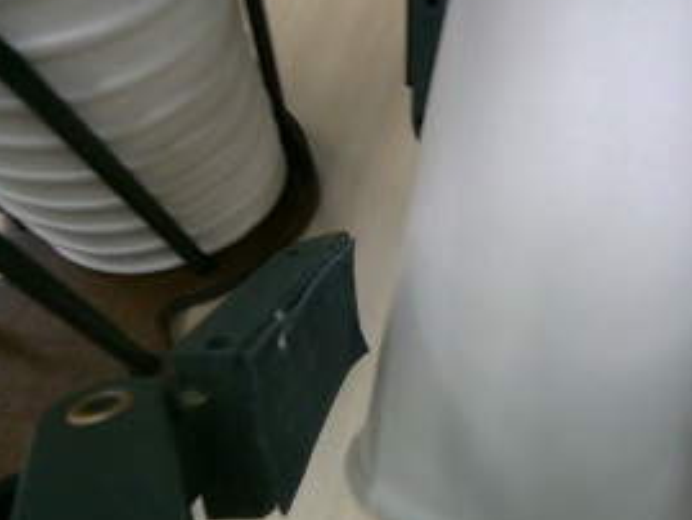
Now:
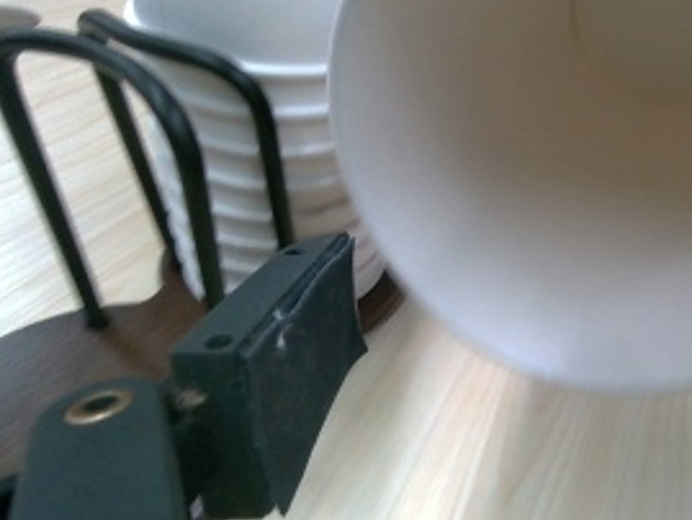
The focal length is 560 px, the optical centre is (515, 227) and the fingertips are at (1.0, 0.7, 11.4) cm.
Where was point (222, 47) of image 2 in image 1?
out of view
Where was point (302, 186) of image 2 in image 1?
[122, 129]
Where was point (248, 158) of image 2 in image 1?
[19, 112]
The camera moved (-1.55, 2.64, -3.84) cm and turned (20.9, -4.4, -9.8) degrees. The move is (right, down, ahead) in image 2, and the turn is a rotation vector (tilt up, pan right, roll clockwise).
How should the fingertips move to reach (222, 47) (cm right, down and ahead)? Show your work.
Same point in image 1: out of view, so can't triangulate
Depth by eye ~ 15.6 cm
Right of the camera = (x - centre x) * depth / focal length = (222 - 515) * 15.6 / 560 = -8.2 cm
Down from the camera = (y - centre y) * depth / focal length = (47 - 227) * 15.6 / 560 = -5.0 cm
From the fingertips = (right, down, depth) - fingertips = (-8.2, -5.0, 15.6) - (1.0, 0.7, 11.4) = (-9.2, -5.7, 4.2) cm
Would closing now pinch that exact spot? no
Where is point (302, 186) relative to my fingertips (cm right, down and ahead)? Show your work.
Same point in image 1: (122, 129)
Lens distortion: small
Corrected for the turn = (122, 129) rotated by (-20.9, 4.4, 9.8) degrees = (192, 276)
Shift in x = 192 - 302 = -110 px
Pixels from centre = 192 - 515 = -323 px
Depth = (focal length * move right - pixels from centre * move ahead) / shift = (560 * (-1.55) - (-323) * (-3.84)) / (-110) = (-868 - 1240.32) / (-110) = -2108.32 / (-110) = 19.2 cm
Right of the camera = (x - centre x) * depth / focal length = (302 - 515) * 19.2 / 560 = -7.3 cm
Down from the camera = (y - centre y) * depth / focal length = (186 - 227) * 19.2 / 560 = -1.4 cm
From the fingertips = (right, down, depth) - fingertips = (-7.3, -1.4, 19.2) - (1.0, 0.7, 11.4) = (-8.3, -2.1, 7.8) cm
Would closing now pinch that exact spot? no
